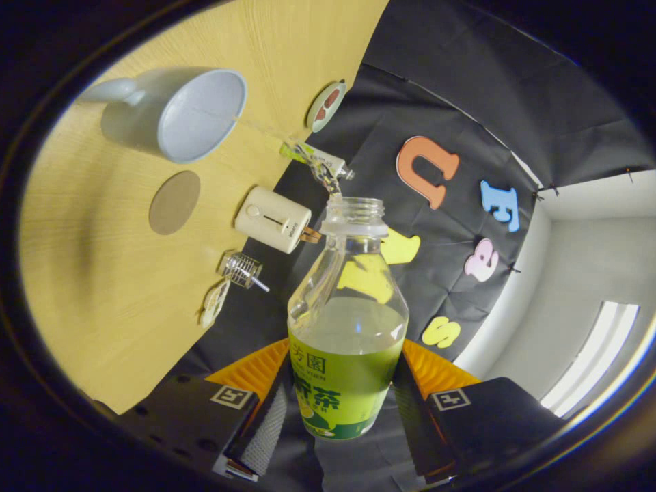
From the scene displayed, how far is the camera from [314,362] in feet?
0.299

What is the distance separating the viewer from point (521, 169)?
0.886 meters

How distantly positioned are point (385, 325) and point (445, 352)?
52.48 inches

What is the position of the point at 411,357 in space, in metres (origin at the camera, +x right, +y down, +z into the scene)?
(0.045, 0.071, 0.102)

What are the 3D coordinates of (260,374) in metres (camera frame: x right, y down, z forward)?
(-0.036, 0.074, 0.089)

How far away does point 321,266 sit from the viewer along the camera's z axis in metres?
0.107

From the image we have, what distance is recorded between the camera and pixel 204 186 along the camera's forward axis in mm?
335

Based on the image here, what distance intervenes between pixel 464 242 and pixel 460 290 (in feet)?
0.950

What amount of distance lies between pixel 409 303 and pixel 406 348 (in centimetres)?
92.7

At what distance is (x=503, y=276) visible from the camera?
997 mm

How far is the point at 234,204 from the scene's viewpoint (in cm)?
49.4

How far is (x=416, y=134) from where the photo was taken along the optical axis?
78.6 cm

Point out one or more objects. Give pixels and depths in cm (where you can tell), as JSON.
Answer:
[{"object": "cup", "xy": [191, 115], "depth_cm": 17.0}, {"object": "table", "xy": [109, 287]}, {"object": "round coaster", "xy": [175, 202], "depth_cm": 27.4}]

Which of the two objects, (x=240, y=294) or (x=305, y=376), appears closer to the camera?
(x=305, y=376)

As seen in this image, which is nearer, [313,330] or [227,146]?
[313,330]

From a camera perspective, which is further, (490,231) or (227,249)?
(490,231)

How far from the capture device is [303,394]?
0.103 m

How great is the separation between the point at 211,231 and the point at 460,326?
129.2cm
